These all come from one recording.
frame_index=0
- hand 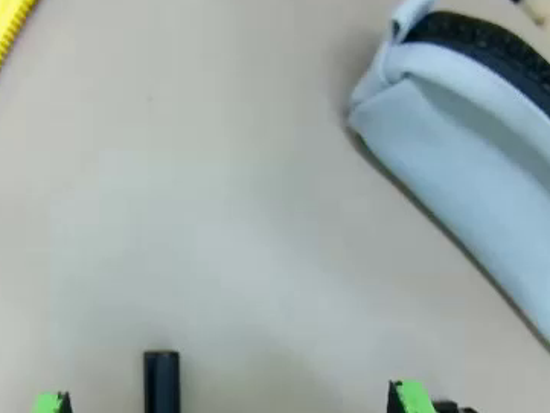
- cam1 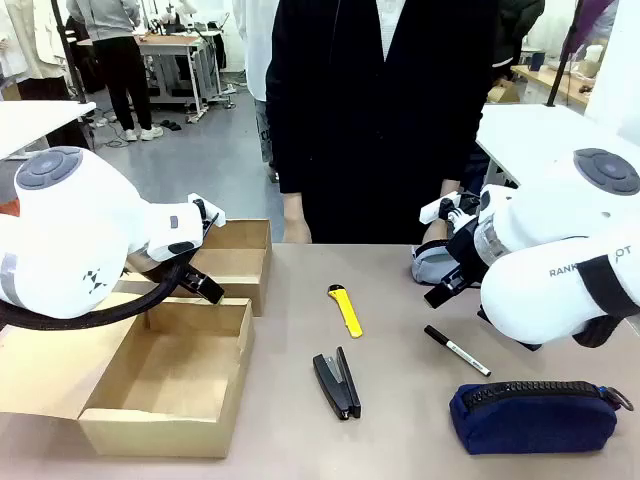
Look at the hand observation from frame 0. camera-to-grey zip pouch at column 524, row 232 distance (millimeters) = 246
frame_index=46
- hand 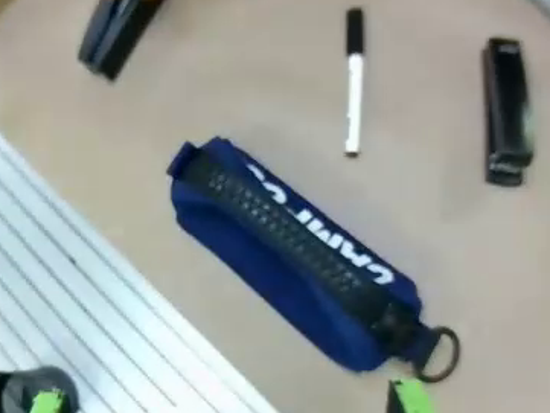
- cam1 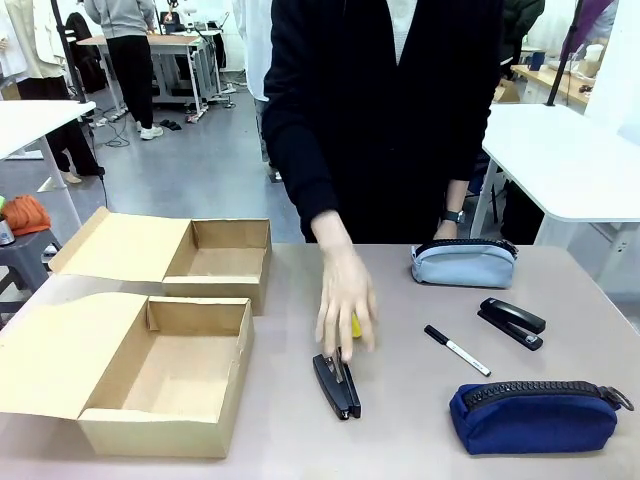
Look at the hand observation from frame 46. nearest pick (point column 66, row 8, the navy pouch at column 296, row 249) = navy pouch at column 296, row 249
